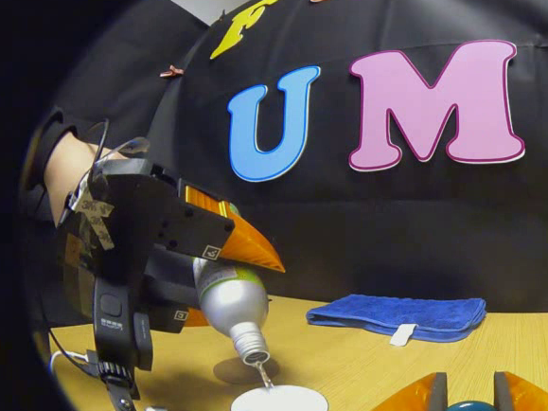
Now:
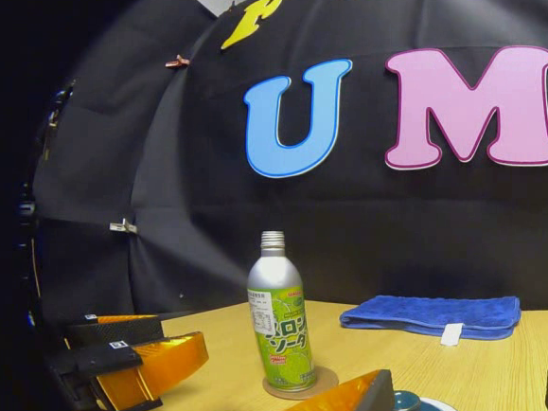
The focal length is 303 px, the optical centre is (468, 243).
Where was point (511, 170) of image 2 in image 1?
[473, 169]
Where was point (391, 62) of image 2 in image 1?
[354, 66]
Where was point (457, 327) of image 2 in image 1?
[410, 327]
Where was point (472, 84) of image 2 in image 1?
[431, 83]
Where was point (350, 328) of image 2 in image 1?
[315, 324]
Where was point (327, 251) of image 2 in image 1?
[301, 251]
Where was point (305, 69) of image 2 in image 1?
[280, 77]
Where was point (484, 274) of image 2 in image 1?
[448, 275]
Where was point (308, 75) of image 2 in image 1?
[281, 82]
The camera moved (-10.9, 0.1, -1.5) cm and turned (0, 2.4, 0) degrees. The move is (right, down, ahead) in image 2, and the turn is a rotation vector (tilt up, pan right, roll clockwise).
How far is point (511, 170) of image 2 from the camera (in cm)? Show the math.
In image 1: (473, 169)
Lens distortion: too large to triangulate
Estimated depth ≈ 62.2 cm
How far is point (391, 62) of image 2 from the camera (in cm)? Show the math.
In image 1: (354, 66)
Lens distortion: too large to triangulate
Estimated depth ≈ 56.3 cm
